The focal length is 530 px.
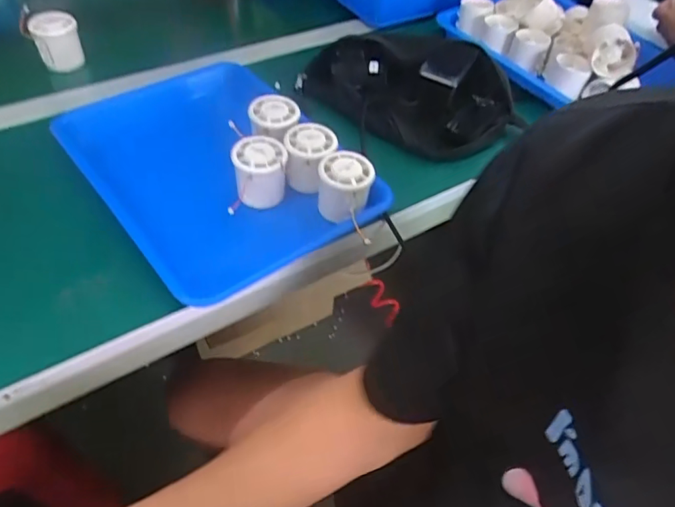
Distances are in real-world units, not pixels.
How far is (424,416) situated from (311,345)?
87.0 centimetres

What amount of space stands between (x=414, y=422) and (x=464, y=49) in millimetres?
490

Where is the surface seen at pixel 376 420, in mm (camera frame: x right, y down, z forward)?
(32, 134, 426)

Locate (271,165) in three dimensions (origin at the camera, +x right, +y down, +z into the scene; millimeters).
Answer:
(-66, -89, 533)

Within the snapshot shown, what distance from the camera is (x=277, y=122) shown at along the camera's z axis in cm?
58.1

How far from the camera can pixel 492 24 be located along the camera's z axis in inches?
31.03

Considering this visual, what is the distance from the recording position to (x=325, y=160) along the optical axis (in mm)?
545

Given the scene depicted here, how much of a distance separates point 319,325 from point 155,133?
68.8 centimetres

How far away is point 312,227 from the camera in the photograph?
1.01 metres

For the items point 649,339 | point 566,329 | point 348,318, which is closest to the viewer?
point 649,339

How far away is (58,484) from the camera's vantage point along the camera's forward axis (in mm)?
772

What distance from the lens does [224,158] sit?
0.82m

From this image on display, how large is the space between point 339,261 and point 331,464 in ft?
0.73

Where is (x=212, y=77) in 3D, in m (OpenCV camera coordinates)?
(-0.166, -0.234, 0.701)

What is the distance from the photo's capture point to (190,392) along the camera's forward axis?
656mm

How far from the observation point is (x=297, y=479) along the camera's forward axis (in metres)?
0.43

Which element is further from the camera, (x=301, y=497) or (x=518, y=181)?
(x=301, y=497)

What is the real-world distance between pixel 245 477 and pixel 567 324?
0.905 ft

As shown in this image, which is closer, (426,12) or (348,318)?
(426,12)

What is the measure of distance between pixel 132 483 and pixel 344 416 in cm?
57.2

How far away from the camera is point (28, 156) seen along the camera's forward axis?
1.900ft

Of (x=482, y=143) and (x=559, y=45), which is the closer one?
(x=482, y=143)

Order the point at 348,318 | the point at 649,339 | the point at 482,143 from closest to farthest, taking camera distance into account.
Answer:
1. the point at 649,339
2. the point at 482,143
3. the point at 348,318
